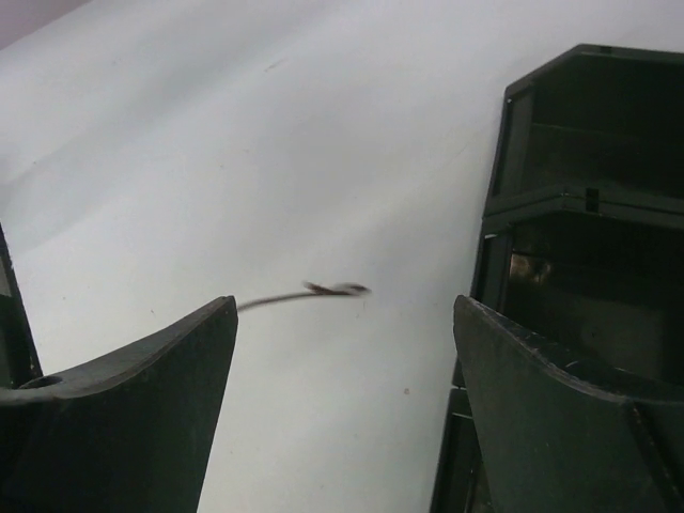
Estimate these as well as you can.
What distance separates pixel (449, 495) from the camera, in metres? Approx. 0.240 m
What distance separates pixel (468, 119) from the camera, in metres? Approx. 0.370 m
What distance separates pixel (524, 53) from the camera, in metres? Approx. 0.386 m
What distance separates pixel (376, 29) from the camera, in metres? Approx. 0.422 m
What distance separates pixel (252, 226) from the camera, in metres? Approx. 0.364 m
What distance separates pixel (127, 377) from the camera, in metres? Approx. 0.080 m
